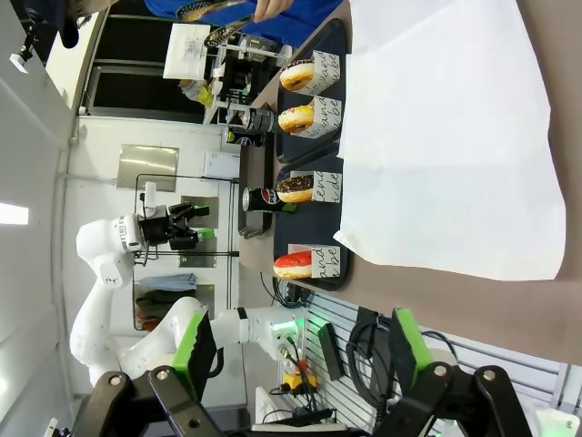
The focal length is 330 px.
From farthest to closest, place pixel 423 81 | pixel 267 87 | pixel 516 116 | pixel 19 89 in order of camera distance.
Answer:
pixel 19 89 → pixel 267 87 → pixel 423 81 → pixel 516 116

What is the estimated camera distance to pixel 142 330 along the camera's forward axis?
3951 mm

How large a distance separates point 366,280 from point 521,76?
0.360m

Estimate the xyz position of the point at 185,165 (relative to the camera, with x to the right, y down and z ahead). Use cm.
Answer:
(-131.9, -83.0, 414.8)

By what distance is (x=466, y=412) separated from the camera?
83 millimetres

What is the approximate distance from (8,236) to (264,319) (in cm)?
275.6

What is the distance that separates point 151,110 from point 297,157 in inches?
157.27

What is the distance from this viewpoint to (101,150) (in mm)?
3768

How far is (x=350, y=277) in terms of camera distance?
1.762ft

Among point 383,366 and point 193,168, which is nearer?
point 383,366

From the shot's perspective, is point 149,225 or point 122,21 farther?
point 122,21

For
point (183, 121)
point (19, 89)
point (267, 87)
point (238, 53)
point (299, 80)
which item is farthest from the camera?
point (183, 121)

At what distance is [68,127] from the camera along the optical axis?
3.428m

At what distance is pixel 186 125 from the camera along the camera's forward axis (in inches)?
163.03

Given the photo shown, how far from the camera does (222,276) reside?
4324 mm

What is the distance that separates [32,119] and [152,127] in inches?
67.21

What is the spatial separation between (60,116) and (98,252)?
3.606m

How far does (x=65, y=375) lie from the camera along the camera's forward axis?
10.866 feet

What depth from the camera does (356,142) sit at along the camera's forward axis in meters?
0.450

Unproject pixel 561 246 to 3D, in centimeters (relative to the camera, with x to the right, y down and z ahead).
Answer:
(23.0, 1.5, 20.9)

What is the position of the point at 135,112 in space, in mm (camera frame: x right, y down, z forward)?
(-1998, -1538, 3902)

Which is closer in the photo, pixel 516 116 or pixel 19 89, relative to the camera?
pixel 516 116

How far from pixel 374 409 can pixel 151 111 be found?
4.346 meters
